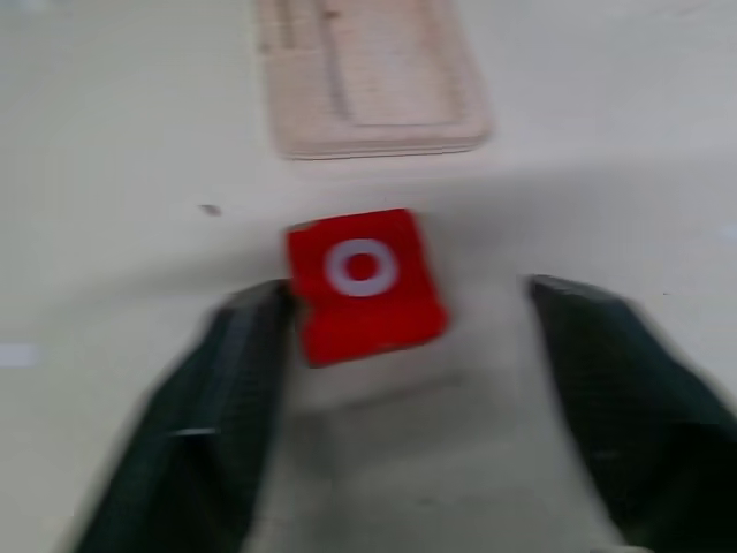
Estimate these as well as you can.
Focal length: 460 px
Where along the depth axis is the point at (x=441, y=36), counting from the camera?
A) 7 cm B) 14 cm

B

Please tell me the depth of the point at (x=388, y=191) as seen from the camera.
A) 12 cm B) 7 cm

A

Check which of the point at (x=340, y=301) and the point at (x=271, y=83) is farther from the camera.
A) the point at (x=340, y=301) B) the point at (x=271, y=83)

B

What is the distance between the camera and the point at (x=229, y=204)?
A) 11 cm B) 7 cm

A

